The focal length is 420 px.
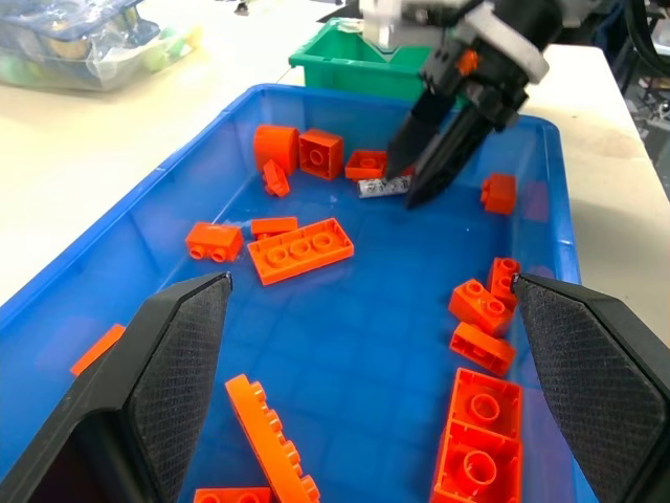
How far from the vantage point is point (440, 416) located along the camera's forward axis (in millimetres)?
195

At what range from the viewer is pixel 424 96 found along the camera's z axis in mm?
264

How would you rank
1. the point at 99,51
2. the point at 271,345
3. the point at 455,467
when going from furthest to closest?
the point at 99,51, the point at 271,345, the point at 455,467

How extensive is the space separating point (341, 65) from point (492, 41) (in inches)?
5.45

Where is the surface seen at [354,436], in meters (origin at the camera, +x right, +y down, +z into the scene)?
(0.008, 0.084, 0.188)

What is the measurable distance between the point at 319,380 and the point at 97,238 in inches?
5.12

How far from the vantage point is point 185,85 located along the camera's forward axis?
507 millimetres

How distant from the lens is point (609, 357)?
2.68 inches

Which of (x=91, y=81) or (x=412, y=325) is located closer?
(x=412, y=325)

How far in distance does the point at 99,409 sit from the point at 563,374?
8.2 cm

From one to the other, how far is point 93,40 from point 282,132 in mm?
252

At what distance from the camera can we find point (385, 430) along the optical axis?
0.625ft

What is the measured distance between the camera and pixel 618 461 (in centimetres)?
6.5

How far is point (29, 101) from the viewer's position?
48.0 cm

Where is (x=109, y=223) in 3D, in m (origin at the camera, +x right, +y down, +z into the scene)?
(-0.115, -0.015, 0.205)

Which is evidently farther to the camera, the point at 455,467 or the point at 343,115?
the point at 343,115

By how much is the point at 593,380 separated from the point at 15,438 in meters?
0.219

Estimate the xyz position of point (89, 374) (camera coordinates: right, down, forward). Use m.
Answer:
(-0.037, 0.018, 0.061)

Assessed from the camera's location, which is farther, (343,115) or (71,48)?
(71,48)

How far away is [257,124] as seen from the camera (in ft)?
1.089

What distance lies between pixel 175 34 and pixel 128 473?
0.578m

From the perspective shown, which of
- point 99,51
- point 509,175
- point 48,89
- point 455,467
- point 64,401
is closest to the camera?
point 64,401

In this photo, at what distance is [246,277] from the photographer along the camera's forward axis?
0.258 meters
